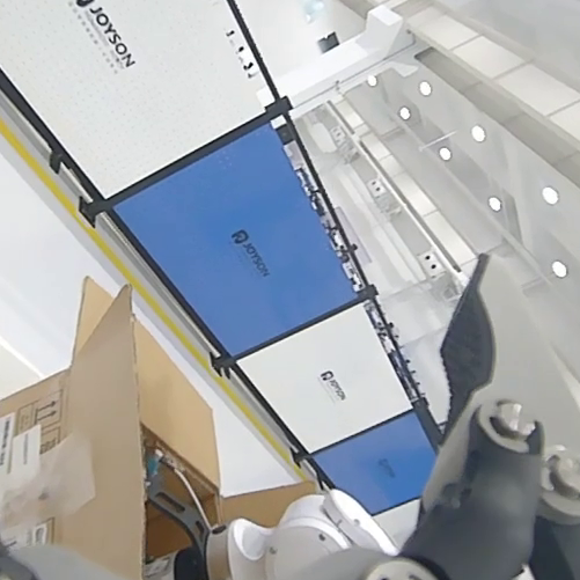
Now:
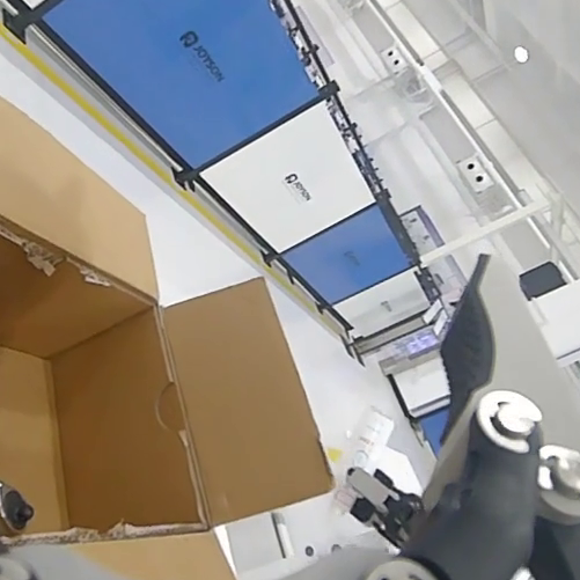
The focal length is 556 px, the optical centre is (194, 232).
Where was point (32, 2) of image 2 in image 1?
[107, 194]
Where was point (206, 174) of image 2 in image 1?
[243, 363]
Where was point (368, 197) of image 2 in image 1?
[405, 402]
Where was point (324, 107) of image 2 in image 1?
[362, 307]
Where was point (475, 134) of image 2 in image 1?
hidden
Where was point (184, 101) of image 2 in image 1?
[230, 289]
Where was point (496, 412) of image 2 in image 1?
on the gripper
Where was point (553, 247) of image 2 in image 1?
out of view
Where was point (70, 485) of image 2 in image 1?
out of view
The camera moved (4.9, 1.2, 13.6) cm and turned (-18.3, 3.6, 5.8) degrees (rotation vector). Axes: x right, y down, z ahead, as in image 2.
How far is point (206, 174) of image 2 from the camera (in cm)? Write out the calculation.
Match in image 1: (243, 363)
Lens distortion: small
With the camera's turn undone = (243, 363) rotated by (18.3, -3.6, -5.8) degrees = (211, 179)
Disparity in x = 211 - 206 = 5 px, too small to triangulate
Depth ≈ 391.3 cm
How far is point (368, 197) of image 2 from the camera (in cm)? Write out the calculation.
Match in image 1: (405, 402)
Lens distortion: small
With the camera's turn undone = (405, 402) rotated by (18.3, -3.6, -5.8) degrees = (365, 199)
Disparity in x = 365 - 368 = -3 px, too small to triangulate
Depth ≈ 456.0 cm
